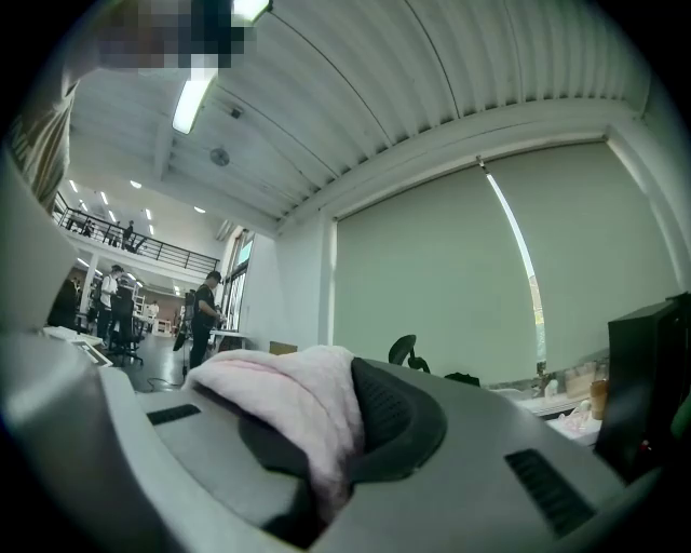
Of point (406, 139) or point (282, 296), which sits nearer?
point (406, 139)

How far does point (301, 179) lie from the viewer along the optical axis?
1.88m

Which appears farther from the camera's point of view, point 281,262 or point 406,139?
point 281,262

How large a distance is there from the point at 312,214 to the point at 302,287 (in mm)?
1065

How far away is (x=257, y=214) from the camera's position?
95.64 inches

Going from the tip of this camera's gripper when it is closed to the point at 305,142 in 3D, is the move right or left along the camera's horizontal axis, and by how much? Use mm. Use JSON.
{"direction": "left", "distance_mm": 440}

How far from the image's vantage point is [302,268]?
199.1cm

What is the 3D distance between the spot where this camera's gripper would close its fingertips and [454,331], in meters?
1.27

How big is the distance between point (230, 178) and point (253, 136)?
79.7 cm

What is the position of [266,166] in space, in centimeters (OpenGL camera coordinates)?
(-99.5, 135.3, -164.3)

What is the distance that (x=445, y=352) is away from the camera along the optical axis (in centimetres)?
104.4

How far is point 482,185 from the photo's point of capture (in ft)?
3.59

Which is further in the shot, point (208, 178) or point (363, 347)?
point (208, 178)

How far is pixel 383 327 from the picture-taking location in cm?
139.9

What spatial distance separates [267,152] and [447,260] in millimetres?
2145

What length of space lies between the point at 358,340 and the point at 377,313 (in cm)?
32.5

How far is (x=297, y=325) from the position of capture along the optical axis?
1.78 metres

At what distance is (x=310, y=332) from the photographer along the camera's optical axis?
163.1 cm

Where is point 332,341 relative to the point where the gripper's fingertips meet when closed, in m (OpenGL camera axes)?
(-0.162, -0.632, -1.565)

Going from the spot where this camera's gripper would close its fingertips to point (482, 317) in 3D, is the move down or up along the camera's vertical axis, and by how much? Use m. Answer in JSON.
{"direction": "down", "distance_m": 0.226}

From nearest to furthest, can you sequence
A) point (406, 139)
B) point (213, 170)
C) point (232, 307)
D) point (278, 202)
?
point (406, 139) < point (213, 170) < point (278, 202) < point (232, 307)

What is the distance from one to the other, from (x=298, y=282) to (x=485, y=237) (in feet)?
6.45

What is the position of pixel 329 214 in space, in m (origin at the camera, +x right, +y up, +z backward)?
(-0.240, 0.849, -2.093)

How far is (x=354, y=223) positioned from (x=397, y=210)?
55.6cm

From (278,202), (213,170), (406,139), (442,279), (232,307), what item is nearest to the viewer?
(442,279)

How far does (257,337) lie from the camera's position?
93.26 inches

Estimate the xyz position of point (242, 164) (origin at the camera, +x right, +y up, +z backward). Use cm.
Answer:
(-129.5, 139.1, -156.0)
